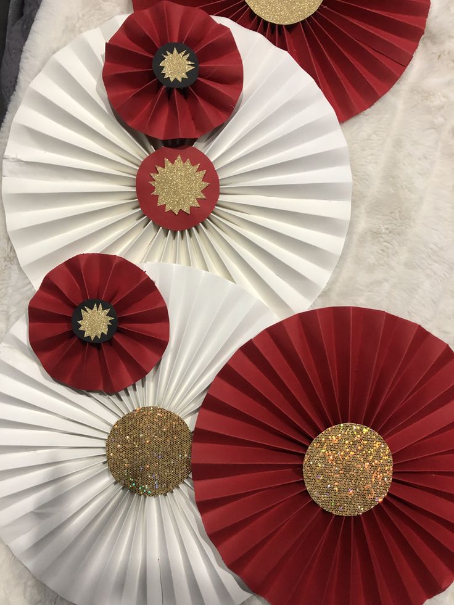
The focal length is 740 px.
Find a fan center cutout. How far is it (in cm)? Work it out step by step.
Position in the image: (347, 469)
Endpoints: (331, 511), (364, 426)
Apparent span = √((364 − 331)² + (511 − 426)²) = 91 px
Real span ≈ 9.8 cm
Distance = focal length × real span / apparent span = 740 × 9.8 / 91 = 79.7 cm
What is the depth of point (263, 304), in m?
0.817
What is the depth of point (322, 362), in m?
0.799
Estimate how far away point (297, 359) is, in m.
0.797
